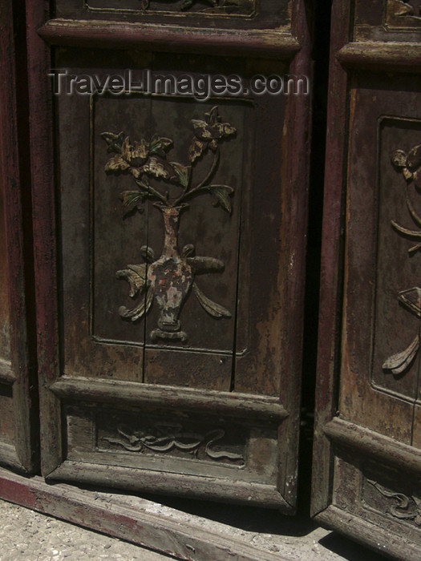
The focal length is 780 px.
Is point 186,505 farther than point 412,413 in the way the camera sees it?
Yes

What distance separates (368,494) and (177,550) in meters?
0.60

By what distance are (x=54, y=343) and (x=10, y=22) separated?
0.95 m

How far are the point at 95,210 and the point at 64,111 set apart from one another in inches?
11.7

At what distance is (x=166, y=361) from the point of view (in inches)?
92.8

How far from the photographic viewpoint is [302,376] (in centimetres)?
241

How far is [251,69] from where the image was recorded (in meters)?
2.12

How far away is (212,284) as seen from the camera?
2.28m

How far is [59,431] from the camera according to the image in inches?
97.7

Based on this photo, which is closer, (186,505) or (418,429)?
(418,429)

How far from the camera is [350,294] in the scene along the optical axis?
212 centimetres

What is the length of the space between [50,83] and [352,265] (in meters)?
1.00

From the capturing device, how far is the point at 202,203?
87.8 inches

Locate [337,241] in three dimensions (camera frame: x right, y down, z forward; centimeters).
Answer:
(34, -10, 210)

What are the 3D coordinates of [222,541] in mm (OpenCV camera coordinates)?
(36, 772, 2309)

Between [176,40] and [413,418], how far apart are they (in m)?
1.19

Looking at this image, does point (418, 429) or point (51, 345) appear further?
point (51, 345)

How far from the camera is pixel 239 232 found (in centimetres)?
222

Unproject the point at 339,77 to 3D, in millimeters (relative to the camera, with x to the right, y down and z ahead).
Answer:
(334, -525, 2016)

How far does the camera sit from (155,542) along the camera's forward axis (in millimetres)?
2375

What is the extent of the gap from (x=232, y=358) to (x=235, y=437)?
0.26 metres
